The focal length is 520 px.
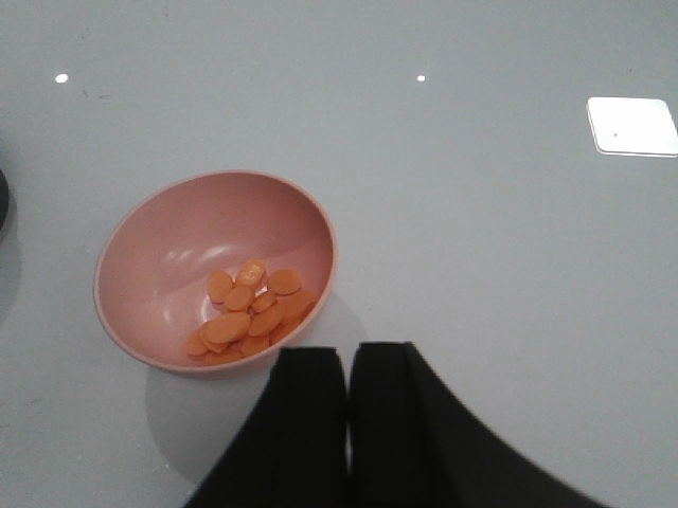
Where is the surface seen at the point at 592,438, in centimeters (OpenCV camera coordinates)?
(13.7, 10.5, 28.2)

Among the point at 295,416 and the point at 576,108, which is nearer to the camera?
the point at 295,416

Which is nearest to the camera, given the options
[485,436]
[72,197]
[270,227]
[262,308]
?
[485,436]

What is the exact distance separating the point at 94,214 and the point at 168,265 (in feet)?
0.327

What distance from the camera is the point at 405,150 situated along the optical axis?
0.418 m

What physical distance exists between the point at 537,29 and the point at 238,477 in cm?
53.7

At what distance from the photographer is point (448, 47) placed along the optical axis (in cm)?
49.7

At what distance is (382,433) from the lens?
0.281 feet

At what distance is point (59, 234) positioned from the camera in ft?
1.259

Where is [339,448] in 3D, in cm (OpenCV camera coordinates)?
(0.1, 3.2, 8.2)

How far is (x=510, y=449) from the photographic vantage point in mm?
75

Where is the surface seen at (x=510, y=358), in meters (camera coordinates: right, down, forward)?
(0.103, 0.069, 0.310)

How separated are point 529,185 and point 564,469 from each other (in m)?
0.200

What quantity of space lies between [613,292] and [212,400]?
0.257 meters

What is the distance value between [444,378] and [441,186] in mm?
151

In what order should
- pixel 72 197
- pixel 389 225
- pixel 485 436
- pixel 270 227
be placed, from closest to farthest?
pixel 485 436 < pixel 270 227 < pixel 389 225 < pixel 72 197

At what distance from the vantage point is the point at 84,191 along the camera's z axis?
408mm

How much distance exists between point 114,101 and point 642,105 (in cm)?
45.5

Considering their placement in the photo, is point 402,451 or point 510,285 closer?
point 402,451

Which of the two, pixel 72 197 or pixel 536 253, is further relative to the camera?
pixel 72 197

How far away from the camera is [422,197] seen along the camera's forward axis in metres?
0.388

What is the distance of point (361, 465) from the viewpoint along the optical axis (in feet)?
0.264

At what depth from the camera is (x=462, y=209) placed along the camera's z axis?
380 mm
